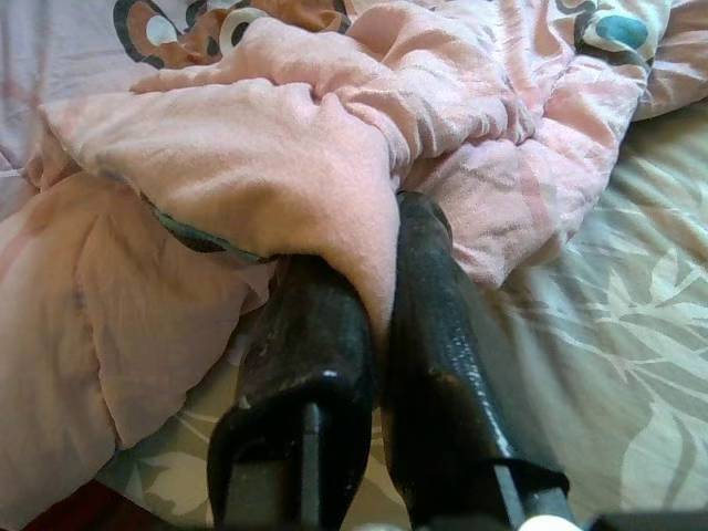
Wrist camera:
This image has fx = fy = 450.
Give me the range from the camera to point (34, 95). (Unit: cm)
Roughly 28.1 centimeters from the viewpoint.
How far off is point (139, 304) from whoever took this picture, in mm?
The camera is 203 millimeters from point (139, 304).
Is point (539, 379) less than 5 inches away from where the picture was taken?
no
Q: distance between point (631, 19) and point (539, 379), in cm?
Looks like 22.7 centimeters.
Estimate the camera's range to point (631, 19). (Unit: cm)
Close to 27.1 centimeters.
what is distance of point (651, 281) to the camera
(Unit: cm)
24.5 centimeters or so.
